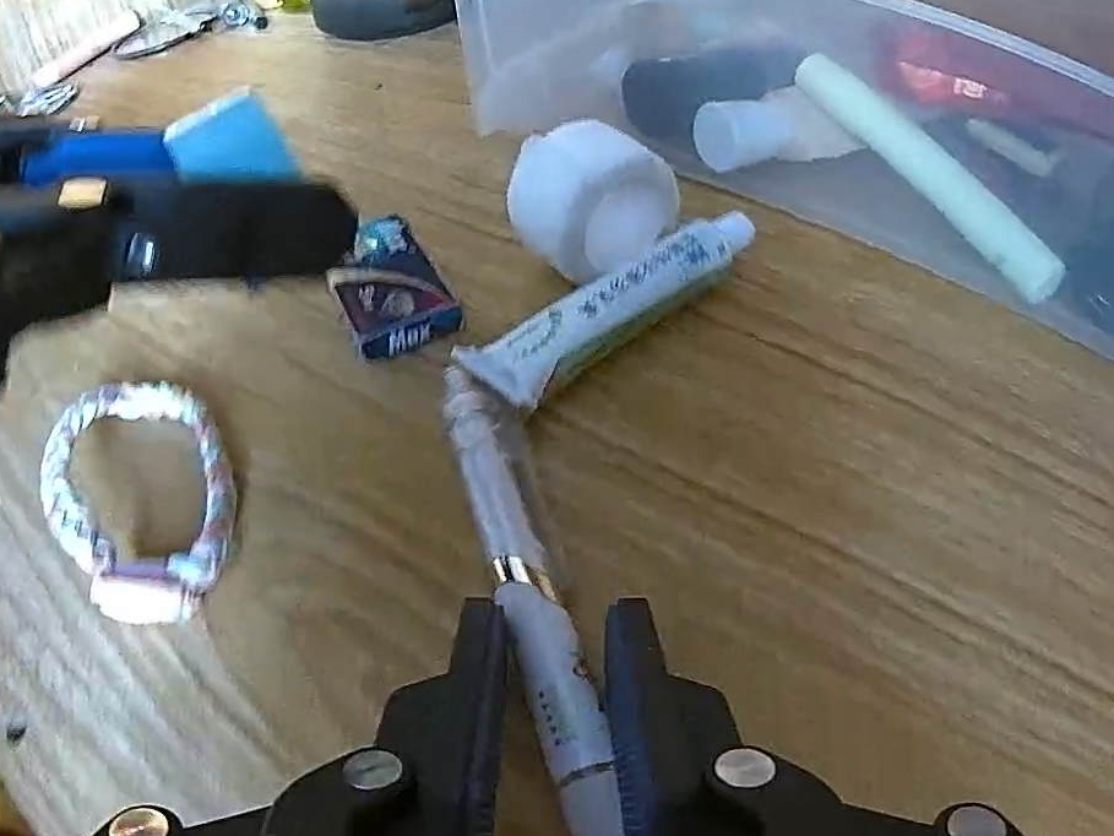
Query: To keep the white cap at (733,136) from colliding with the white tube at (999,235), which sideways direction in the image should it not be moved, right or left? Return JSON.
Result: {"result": "right"}
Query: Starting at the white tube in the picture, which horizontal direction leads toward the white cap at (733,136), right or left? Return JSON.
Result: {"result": "left"}
